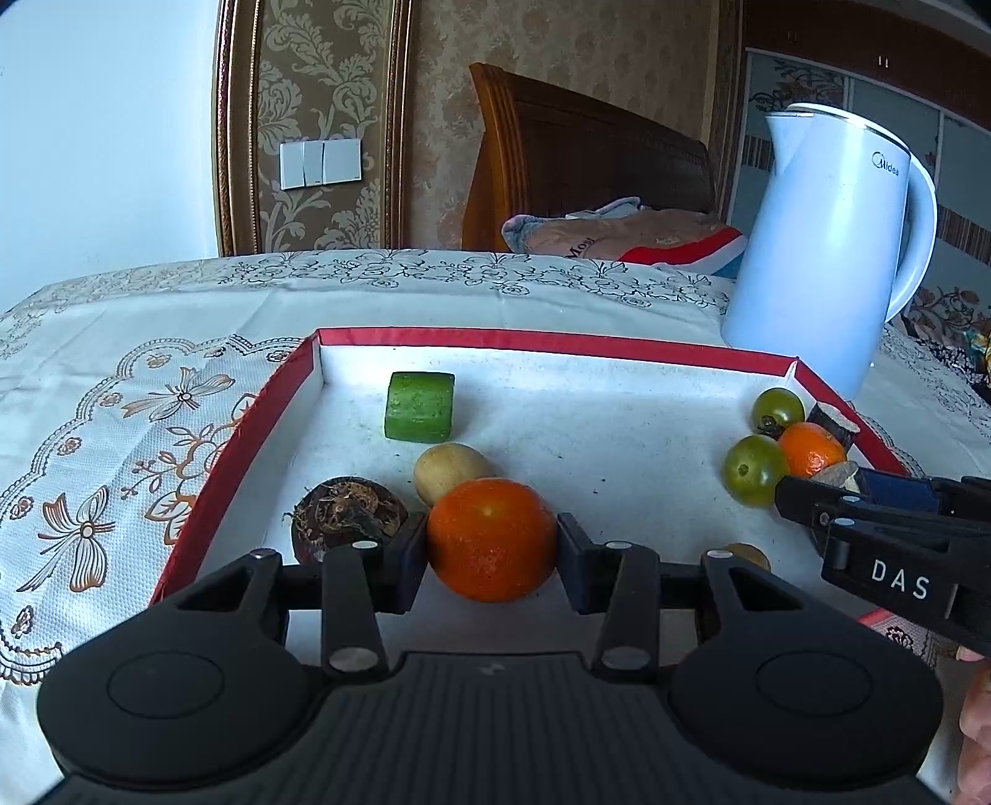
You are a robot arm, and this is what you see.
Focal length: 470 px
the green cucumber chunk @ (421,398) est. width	2.9 cm
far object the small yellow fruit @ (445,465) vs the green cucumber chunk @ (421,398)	The green cucumber chunk
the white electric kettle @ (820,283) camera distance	27.8 cm
